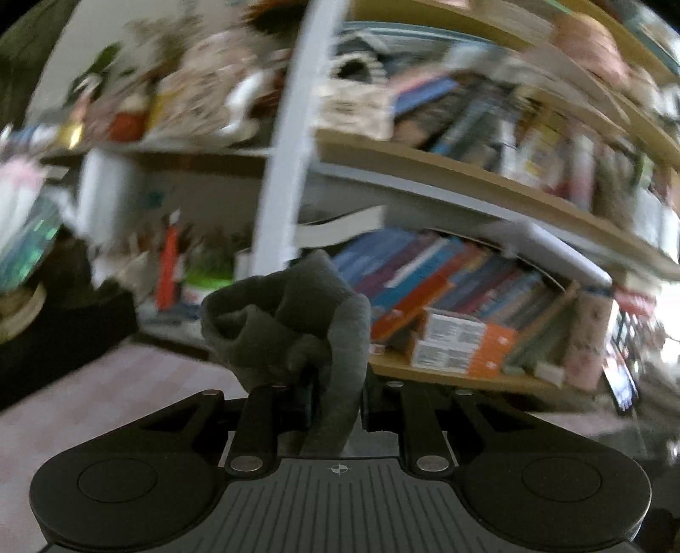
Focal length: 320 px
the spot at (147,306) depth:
0.484m
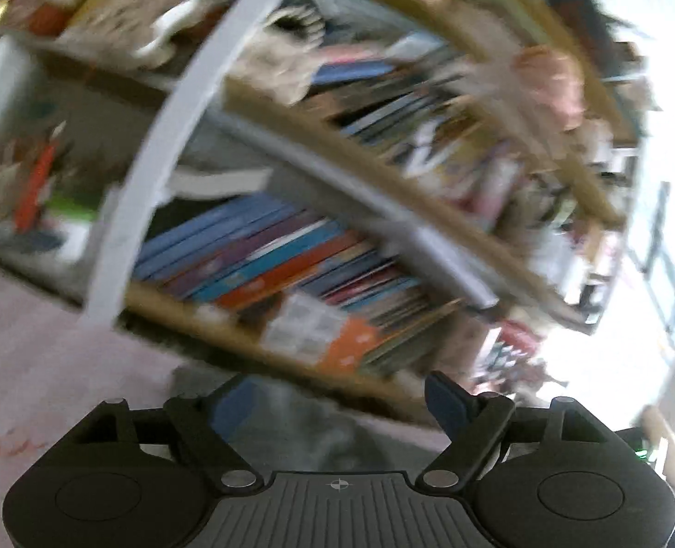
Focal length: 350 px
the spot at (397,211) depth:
0.474m
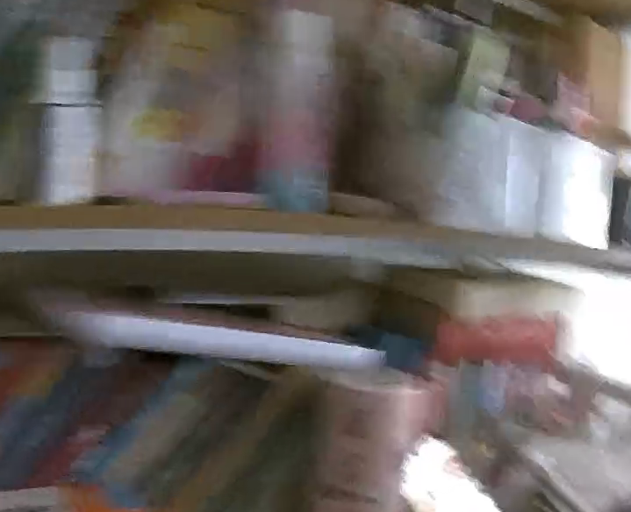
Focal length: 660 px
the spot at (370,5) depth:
0.448m
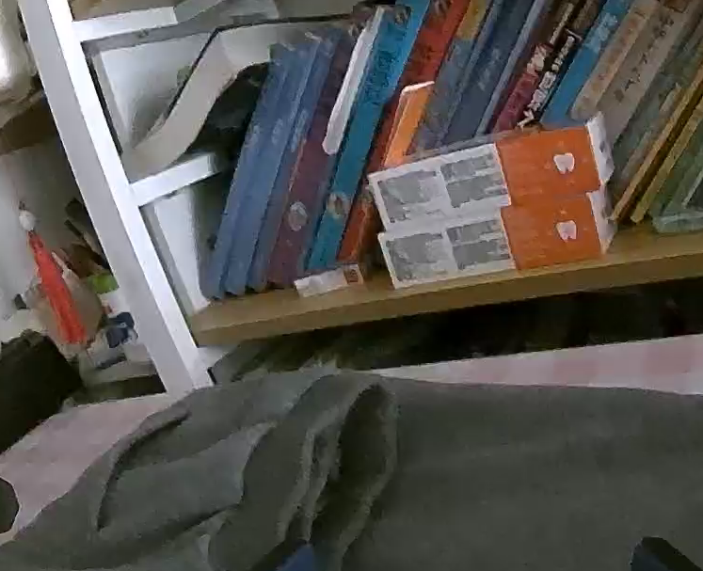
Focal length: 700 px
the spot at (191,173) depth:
0.601m
